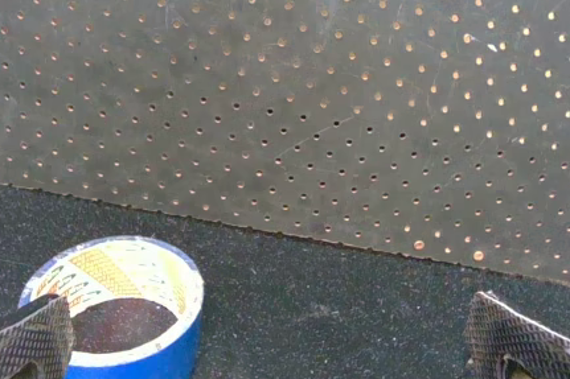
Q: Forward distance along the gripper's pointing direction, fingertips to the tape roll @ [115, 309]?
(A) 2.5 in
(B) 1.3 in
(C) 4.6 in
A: (C) 4.6 in
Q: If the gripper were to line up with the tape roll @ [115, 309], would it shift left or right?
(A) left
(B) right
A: (A) left
